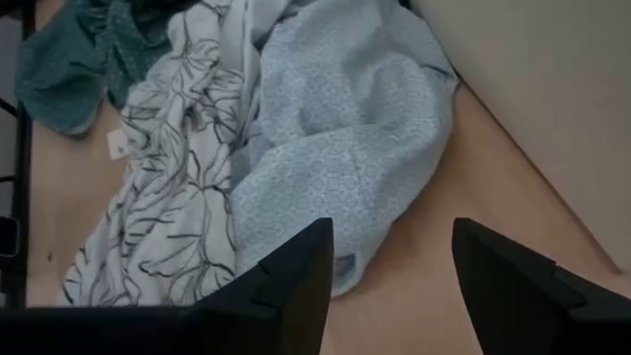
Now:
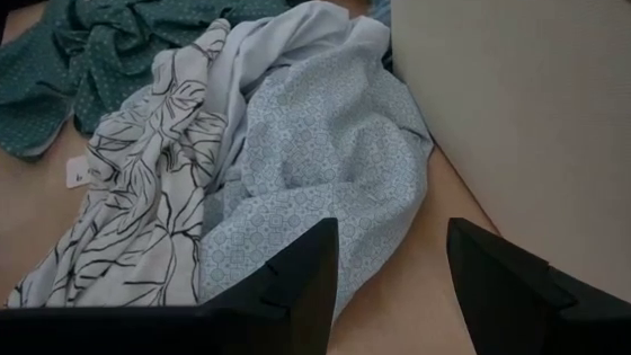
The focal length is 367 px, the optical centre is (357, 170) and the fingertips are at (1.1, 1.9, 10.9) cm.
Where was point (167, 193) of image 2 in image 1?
[194, 151]
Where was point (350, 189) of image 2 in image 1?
[371, 131]
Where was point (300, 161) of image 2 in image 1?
[317, 107]
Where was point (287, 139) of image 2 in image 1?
[302, 86]
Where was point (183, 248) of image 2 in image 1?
[215, 201]
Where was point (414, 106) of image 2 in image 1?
[434, 41]
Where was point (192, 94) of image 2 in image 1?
[207, 53]
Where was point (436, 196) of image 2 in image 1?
[464, 132]
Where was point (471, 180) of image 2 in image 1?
[500, 112]
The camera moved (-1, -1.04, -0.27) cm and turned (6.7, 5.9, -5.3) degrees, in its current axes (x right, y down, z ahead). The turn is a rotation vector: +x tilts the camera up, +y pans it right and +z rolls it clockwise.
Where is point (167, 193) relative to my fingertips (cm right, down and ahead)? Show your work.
Same point in image 1: (194, 151)
Lens distortion: small, but the parallax is too slight for a reliable depth
Depth by eye: about 23.1 cm
Right of the camera: about -12.1 cm
Down from the camera: about 1.5 cm
Offset = (right, down, depth) - fingertips = (-12.1, 1.5, 23.1) - (1.1, 1.9, 10.9) = (-13.2, -0.4, 12.2) cm
If I closed now, would that point be between the fingertips? no
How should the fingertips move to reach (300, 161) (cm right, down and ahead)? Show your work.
Same point in image 1: (317, 107)
Lens distortion: small
Corrected for the turn = (317, 107) rotated by (-6.7, -5.9, 5.3) degrees = (283, 145)
Parallax in x = 283 - 300 = -17 px
Pixels from centre = 283 - 357 = -74 px
Depth = (focal length * move right - pixels from centre * move ahead) / parallax = (367 * (-1) - (-74) * (-0.27)) / (-17) = (-367 - 19.98) / (-17) = -386.98 / (-17) = 22.8 cm
Right of the camera = (x - centre x) * depth / focal length = (300 - 357) * 22.8 / 367 = -3.5 cm
Down from the camera = (y - centre y) * depth / focal length = (161 - 170) * 22.8 / 367 = -0.6 cm
Offset = (right, down, depth) - fingertips = (-3.5, -0.6, 22.8) - (1.1, 1.9, 10.9) = (-4.6, -2.5, 11.9) cm
If I closed now, would that point be between the fingertips? no
